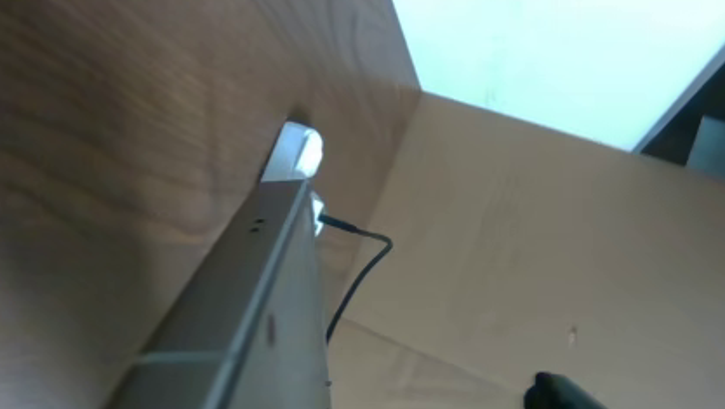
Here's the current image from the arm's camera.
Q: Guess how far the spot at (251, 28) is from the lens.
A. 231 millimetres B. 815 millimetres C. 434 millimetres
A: C
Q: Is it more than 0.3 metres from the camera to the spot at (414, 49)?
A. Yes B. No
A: A
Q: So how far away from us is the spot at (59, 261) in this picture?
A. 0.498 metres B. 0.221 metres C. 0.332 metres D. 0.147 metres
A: C
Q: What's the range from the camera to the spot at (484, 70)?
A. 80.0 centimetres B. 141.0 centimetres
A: A
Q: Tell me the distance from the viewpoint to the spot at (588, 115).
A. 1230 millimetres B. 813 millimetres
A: B
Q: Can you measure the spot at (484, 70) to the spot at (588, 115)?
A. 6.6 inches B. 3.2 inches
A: A
